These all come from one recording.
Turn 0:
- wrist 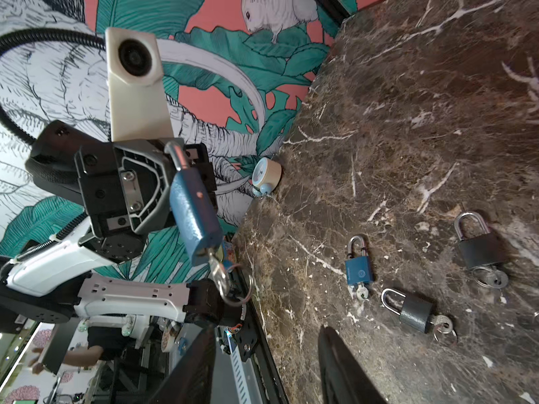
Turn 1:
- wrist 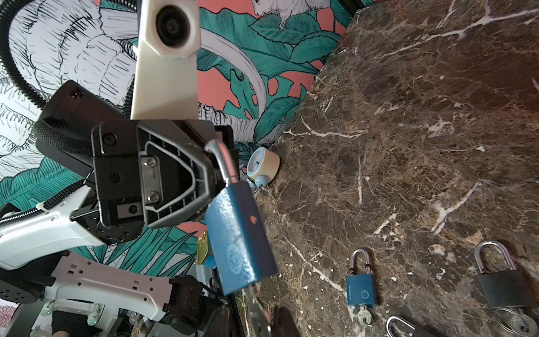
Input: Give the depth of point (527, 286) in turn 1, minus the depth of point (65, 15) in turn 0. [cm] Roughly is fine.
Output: -26 centimeters
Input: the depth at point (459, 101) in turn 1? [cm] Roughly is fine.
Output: about 37 centimeters
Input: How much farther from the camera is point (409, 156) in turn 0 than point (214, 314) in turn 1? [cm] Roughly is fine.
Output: 26 centimeters
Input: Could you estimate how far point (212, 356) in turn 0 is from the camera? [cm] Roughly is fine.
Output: about 10 centimeters
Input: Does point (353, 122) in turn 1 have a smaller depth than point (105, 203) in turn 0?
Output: no
